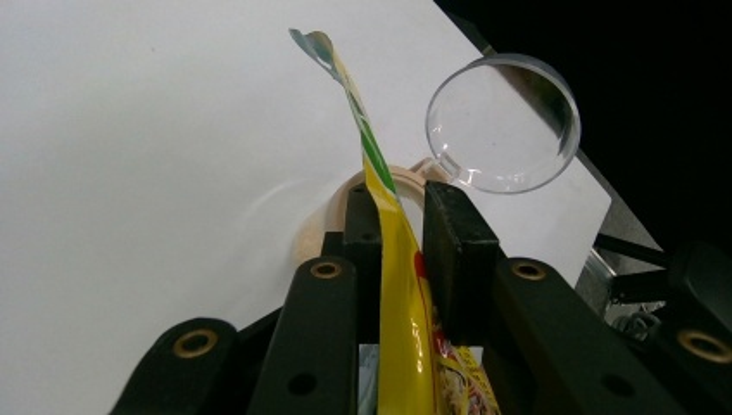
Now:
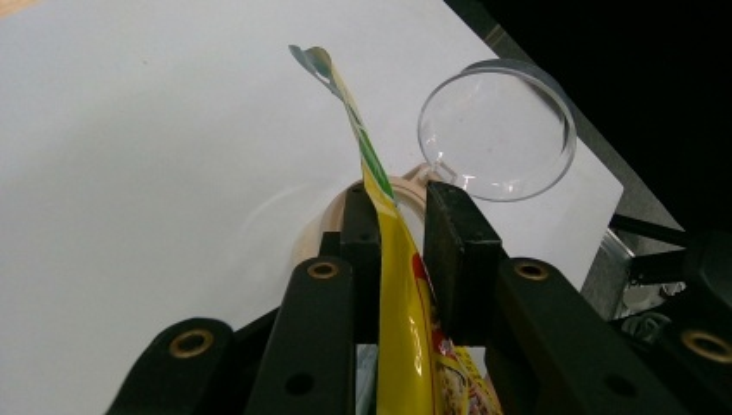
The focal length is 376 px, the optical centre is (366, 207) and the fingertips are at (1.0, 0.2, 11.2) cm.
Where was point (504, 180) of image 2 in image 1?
[509, 174]
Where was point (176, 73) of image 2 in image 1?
[183, 62]
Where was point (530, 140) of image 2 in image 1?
[535, 134]
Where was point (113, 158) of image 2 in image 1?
[115, 143]
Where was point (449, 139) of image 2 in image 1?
[455, 132]
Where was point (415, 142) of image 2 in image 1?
[421, 133]
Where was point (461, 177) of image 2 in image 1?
[466, 170]
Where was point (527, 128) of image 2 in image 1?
[531, 122]
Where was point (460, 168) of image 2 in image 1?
[464, 161]
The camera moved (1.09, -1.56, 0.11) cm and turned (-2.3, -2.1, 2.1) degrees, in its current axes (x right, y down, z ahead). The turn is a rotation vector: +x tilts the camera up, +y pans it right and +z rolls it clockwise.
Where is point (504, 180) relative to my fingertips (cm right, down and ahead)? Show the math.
Match in image 1: (509, 174)
Lens distortion: small
Corrected for the turn = (509, 174) rotated by (2.3, 2.1, -2.1) degrees = (524, 153)
Shift in y = 153 − 180 = -27 px
Pixels from centre = 153 − 207 = -54 px
Depth = (focal length × move down − pixels from centre × move ahead) ÷ shift = (376 × (-1.56) − (-54) × 0.11) ÷ (-27) = (-586.56 − (-5.94)) ÷ (-27) = -580.62 ÷ (-27) = 21.5 cm
Right of the camera = (x − centre x) × depth ÷ focal length = (504 − 366) × 21.5 ÷ 376 = 7.9 cm
Down from the camera = (y − centre y) × depth ÷ focal length = (180 − 207) × 21.5 ÷ 376 = -1.5 cm
From the fingertips = (right, down, depth) − fingertips = (7.9, -1.5, 21.5) − (1.0, 0.2, 11.2) = (6.9, -1.7, 10.3) cm
Would the fingertips close on that exact spot? no
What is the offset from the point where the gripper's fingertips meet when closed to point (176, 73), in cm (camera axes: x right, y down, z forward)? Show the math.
Match in image 1: (183, 62)
Lens distortion: small
Corrected for the turn = (183, 62) rotated by (2.3, 2.1, -2.1) degrees = (192, 54)
Shift in y = 54 − 73 = -19 px
Pixels from centre = 54 − 207 = -153 px
Depth = (focal length × move down − pixels from centre × move ahead) ÷ shift = (376 × (-1.56) − (-153) × 0.11) ÷ (-19) = (-586.56 − (-16.83)) ÷ (-19) = -569.73 ÷ (-19) = 30.0 cm
Right of the camera = (x − centre x) × depth ÷ focal length = (176 − 366) × 30.0 ÷ 376 = -15.2 cm
Down from the camera = (y − centre y) × depth ÷ focal length = (73 − 207) × 30.0 ÷ 376 = -10.7 cm
From the fingertips = (right, down, depth) − fingertips = (-15.2, -10.7, 30.0) − (1.0, 0.2, 11.2) = (-16.2, -10.9, 18.8) cm
Would the fingertips close on that exact spot? no
